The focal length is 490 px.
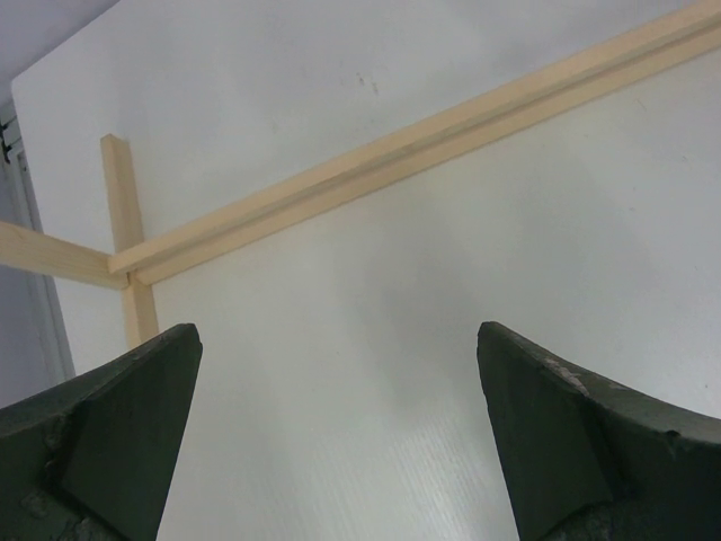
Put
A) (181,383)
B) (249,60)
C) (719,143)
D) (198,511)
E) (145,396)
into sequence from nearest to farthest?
(145,396), (181,383), (719,143), (198,511), (249,60)

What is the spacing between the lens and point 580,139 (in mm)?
327

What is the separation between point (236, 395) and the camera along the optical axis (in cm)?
35.9

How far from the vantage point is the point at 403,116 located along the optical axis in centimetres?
36.8

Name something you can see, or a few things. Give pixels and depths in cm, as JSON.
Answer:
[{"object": "table", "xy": [336, 339], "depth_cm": 34.6}]

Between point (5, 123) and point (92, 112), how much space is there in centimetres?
15.3

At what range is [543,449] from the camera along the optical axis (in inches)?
3.99

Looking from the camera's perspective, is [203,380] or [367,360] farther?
[203,380]

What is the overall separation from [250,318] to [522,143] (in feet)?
0.763

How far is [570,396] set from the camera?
0.090m

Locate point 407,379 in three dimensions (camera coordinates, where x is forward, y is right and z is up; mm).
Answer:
(326, 31, -73)

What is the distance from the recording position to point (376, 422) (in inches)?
12.81

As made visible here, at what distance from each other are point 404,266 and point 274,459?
0.538 ft

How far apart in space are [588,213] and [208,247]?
271 millimetres

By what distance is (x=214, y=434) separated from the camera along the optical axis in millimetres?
357

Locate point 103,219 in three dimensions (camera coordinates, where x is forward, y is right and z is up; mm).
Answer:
(432, -234, 47)

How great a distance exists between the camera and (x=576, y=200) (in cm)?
32.0

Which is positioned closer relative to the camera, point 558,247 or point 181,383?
point 181,383
